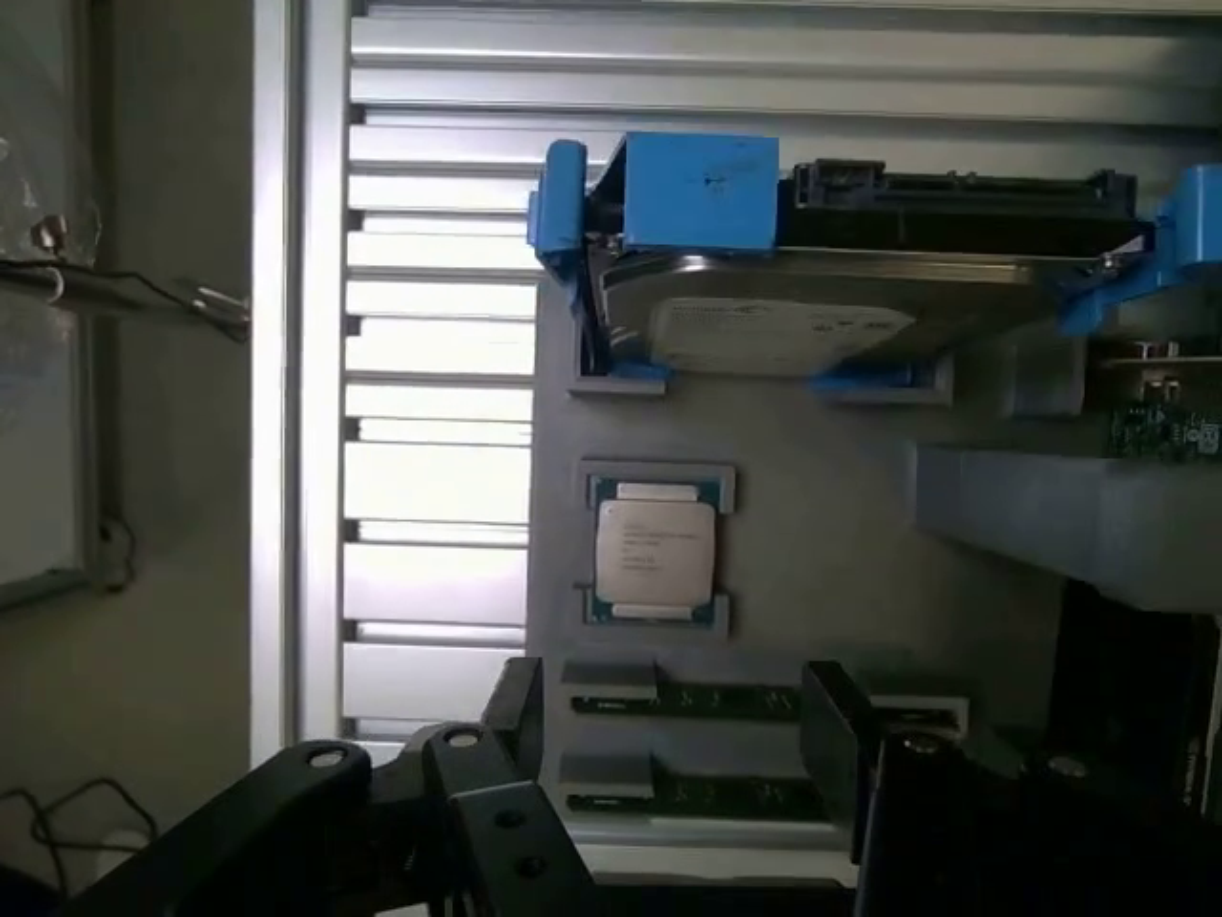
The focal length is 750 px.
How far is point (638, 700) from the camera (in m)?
0.268
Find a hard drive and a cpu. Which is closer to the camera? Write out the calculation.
Hard drive: at (842, 318), depth ≈ 17.4 cm
Cpu: at (657, 545), depth ≈ 27.1 cm
Comparison: 17.4 < 27.1
Answer: hard drive
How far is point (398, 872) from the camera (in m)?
0.096
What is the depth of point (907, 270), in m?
0.135
